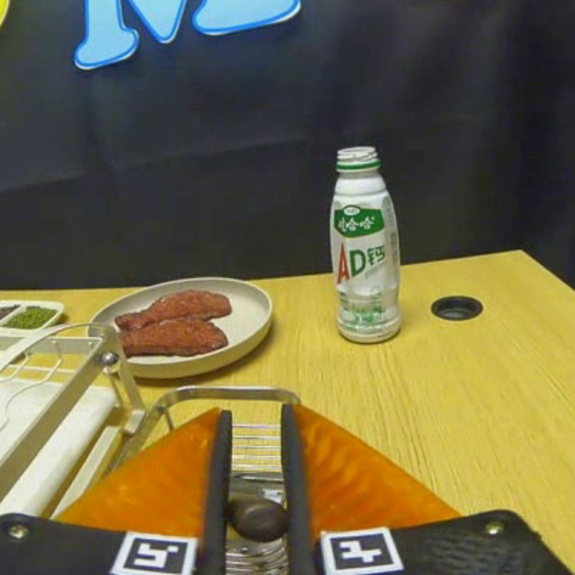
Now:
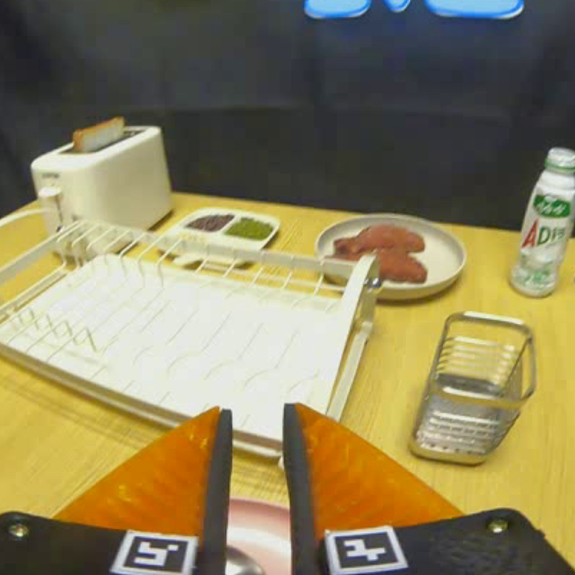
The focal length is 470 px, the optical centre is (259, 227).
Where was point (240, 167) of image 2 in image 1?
[35, 253]
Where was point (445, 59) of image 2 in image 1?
[227, 85]
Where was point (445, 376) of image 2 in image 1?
hidden
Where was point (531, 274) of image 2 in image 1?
[359, 315]
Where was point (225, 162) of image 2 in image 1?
[20, 251]
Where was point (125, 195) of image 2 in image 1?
out of view
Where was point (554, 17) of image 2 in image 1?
[343, 11]
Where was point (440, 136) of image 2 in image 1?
[234, 176]
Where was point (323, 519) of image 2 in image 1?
on the gripper
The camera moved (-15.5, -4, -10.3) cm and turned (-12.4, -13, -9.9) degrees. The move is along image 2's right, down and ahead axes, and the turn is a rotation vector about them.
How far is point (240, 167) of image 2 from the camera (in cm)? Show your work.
Same point in image 1: (35, 253)
Lens distortion: too large to triangulate
Estimated depth ≈ 84.1 cm
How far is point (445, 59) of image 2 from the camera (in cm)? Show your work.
Same point in image 1: (227, 85)
Lens distortion: too large to triangulate
Estimated depth ≈ 63.4 cm
